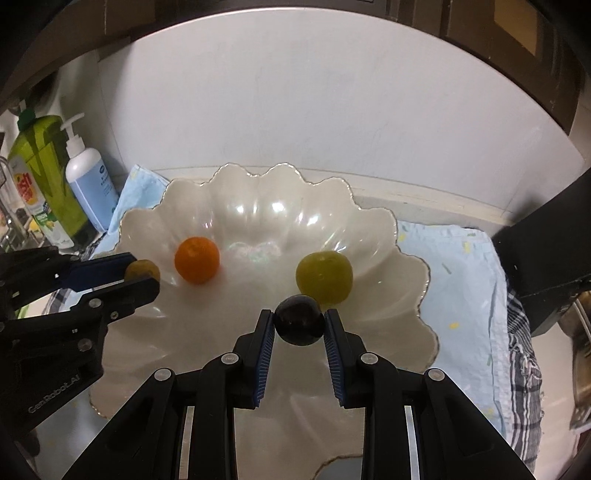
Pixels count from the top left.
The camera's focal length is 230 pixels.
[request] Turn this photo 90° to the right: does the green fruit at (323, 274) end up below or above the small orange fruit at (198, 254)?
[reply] below
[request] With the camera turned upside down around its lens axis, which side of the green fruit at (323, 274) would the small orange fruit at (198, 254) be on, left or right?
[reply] right
